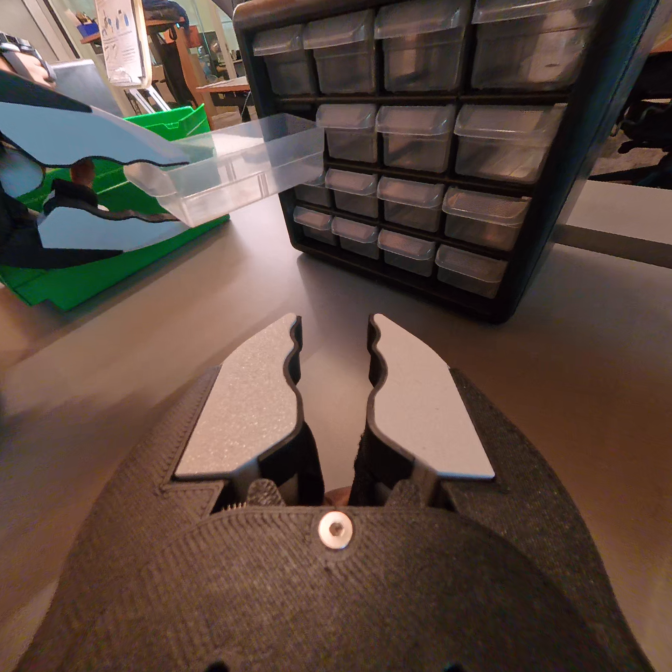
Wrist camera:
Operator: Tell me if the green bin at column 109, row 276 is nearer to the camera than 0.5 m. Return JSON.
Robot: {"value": true}
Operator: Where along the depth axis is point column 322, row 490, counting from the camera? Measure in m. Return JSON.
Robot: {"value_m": 0.178}
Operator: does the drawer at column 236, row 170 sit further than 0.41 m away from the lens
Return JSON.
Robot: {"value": false}
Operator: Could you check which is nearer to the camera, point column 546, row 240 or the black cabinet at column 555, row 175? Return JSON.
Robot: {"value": "black cabinet at column 555, row 175"}
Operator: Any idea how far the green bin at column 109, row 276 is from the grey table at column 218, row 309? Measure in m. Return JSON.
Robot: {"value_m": 0.174}
